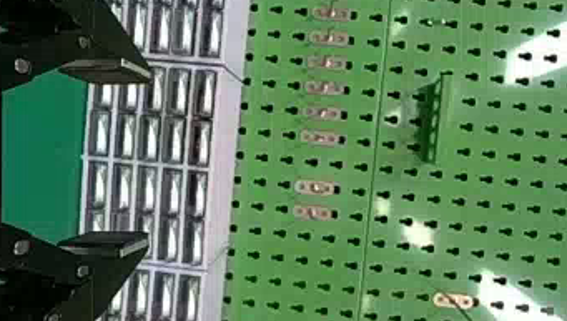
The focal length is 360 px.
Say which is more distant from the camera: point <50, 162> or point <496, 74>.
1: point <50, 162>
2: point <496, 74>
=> 2
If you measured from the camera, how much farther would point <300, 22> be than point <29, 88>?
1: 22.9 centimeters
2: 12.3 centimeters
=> 1
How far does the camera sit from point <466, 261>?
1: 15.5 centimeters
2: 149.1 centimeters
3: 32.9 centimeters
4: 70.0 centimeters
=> 4
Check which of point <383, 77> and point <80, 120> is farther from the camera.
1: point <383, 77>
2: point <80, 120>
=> 1
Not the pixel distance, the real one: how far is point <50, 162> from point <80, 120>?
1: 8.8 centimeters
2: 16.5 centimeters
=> 1
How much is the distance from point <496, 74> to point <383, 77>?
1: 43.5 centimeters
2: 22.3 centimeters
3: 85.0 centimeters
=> 2
